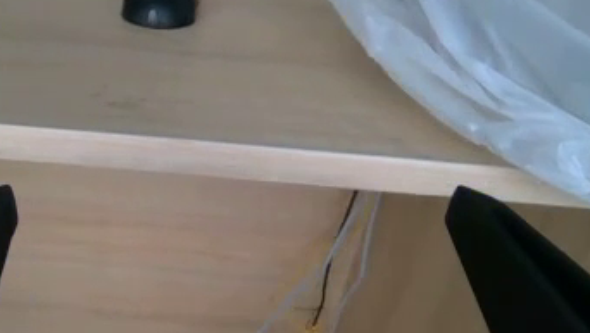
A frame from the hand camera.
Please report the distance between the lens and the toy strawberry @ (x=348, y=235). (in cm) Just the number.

toy strawberry not visible

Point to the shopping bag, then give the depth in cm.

(x=540, y=45), 25.8 cm

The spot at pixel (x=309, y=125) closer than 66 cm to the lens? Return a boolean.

true

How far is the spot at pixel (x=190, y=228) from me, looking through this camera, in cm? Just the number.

82.7

